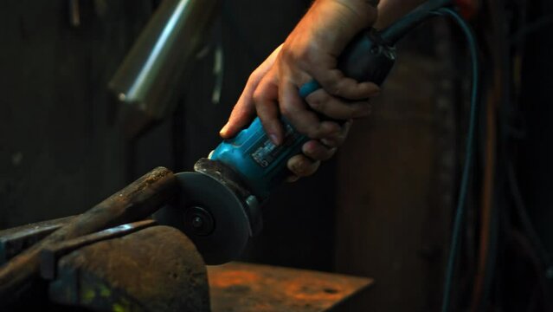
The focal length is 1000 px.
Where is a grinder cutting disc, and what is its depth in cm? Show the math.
Position in the image: (208, 217)
Opposite edges: (176, 174), (240, 254)
Size in pixels = sqrt((240 - 176)**2 + (254 - 174)**2) = 102 px
Real size ~ 11.1 cm
Distance from the camera = focal length * real size / size in pixels = 1000 * 11.1 / 102 = 108.8 cm
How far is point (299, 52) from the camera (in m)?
1.06
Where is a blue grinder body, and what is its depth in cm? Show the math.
Position in the image: (273, 157)
Opposite edges: (238, 174), (385, 42)
Size in pixels = sqrt((385 - 238)**2 + (174 - 42)**2) = 198 px
Real size ~ 22.9 cm
Distance from the camera = focal length * real size / size in pixels = 1000 * 22.9 / 198 = 115.7 cm
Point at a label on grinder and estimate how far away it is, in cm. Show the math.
Position in the image: (271, 149)
Opposite edges: (253, 159), (296, 132)
Size in pixels = sqrt((296 - 253)**2 + (159 - 132)**2) = 51 px
Real size ~ 5.9 cm
Distance from the camera = focal length * real size / size in pixels = 1000 * 5.9 / 51 = 115.7 cm
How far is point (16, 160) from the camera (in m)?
1.46
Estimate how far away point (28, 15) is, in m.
1.46
